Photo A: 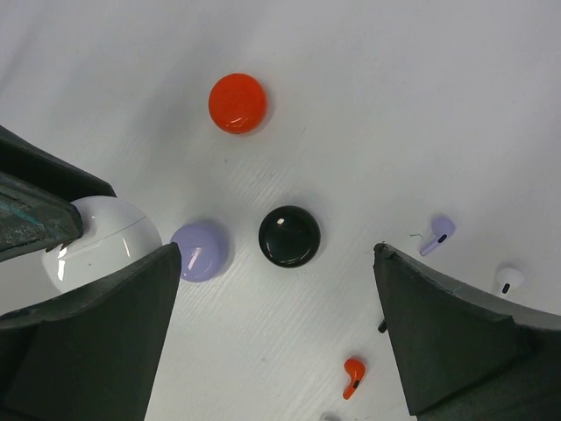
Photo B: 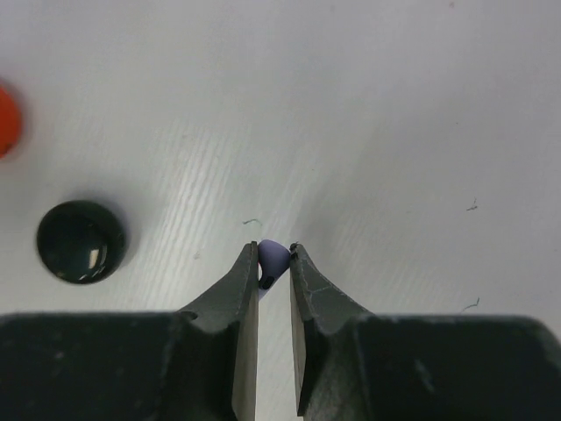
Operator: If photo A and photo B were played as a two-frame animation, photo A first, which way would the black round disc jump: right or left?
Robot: Left
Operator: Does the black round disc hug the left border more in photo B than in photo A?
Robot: Yes
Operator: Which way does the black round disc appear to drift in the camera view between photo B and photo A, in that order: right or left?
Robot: Right
